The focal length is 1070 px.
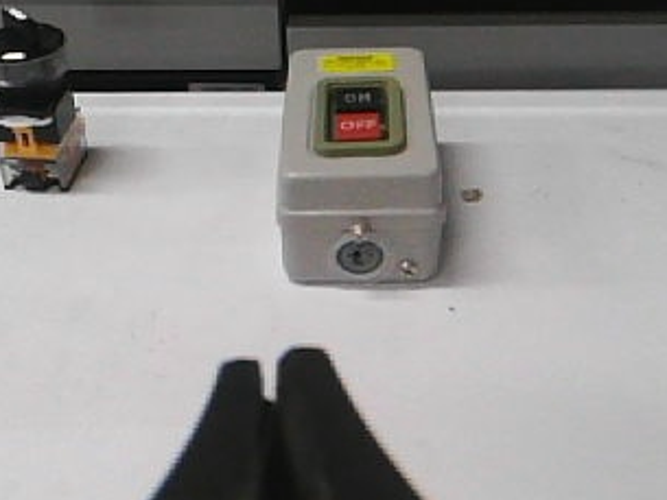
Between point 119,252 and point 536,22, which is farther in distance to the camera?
point 536,22

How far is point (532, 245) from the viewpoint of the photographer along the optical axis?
42.1 centimetres

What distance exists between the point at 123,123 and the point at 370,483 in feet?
1.42

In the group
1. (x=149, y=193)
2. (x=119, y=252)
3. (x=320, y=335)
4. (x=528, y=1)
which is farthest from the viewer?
(x=528, y=1)

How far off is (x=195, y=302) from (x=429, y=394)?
0.307 ft

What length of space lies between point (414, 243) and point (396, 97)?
0.06m

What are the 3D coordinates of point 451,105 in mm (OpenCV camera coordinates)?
(56, -68, 510)

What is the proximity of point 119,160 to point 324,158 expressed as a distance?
13.2cm

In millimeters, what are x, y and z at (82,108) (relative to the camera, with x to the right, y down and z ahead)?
(-122, -69, 513)

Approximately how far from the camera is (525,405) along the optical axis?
35.4 centimetres

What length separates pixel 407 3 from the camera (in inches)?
19.94

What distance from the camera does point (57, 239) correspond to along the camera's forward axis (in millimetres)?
428

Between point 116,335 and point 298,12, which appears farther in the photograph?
point 298,12

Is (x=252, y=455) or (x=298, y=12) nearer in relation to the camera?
(x=252, y=455)

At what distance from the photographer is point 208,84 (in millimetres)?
534

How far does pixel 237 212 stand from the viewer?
441 millimetres

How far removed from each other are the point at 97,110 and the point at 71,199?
0.256 feet

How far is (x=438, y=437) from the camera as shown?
1.124 feet

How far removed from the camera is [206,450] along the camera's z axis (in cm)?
9.2

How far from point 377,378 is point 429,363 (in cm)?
1.9

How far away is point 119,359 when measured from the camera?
37.2 cm

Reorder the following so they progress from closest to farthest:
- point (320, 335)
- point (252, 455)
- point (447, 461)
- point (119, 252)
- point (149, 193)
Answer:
1. point (252, 455)
2. point (447, 461)
3. point (320, 335)
4. point (119, 252)
5. point (149, 193)

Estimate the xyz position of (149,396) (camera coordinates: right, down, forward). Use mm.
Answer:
(-60, 48, 357)
